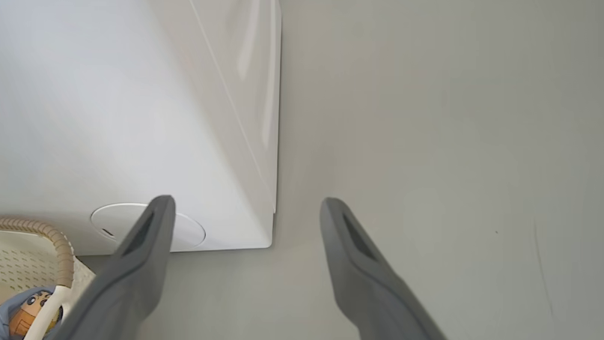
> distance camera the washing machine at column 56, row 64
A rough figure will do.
In this image, the depth of the washing machine at column 56, row 64 is roughly 0.16m.
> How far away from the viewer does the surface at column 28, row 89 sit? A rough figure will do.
The picture puts the surface at column 28, row 89 at a depth of 0.17m.
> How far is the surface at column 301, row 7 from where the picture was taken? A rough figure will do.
Along the camera's viewing axis, the surface at column 301, row 7 is 0.60m out.
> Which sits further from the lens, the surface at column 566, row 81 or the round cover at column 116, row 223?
Between the surface at column 566, row 81 and the round cover at column 116, row 223, the one that lies farther from the camera is the surface at column 566, row 81.
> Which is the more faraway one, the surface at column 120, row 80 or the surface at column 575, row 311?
Of the pair the surface at column 120, row 80 and the surface at column 575, row 311, the one farther out is the surface at column 575, row 311.
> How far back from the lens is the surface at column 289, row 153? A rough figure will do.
The picture puts the surface at column 289, row 153 at a depth of 0.44m.
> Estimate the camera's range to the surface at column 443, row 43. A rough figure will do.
The depth at the surface at column 443, row 43 is 0.50m.
